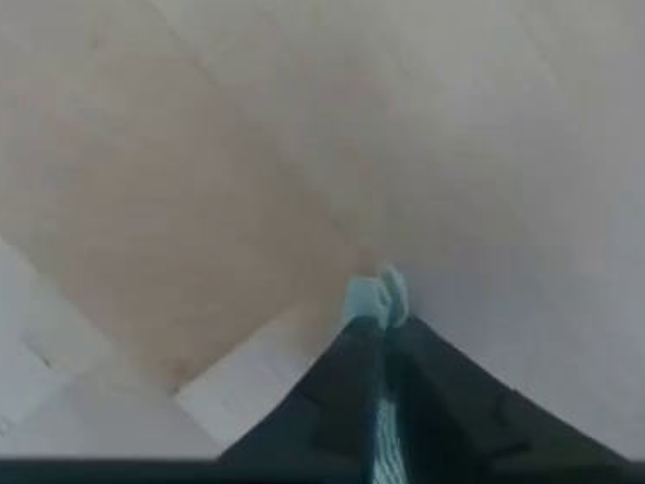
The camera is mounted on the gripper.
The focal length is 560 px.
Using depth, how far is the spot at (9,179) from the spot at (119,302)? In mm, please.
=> Estimated: 34 mm.
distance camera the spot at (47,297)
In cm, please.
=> Roughly 12.2 cm.
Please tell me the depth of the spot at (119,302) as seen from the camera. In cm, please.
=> About 12.2 cm.
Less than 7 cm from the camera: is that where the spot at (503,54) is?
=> no
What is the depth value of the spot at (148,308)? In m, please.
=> Its depth is about 0.122 m.
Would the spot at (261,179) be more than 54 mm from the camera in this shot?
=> yes
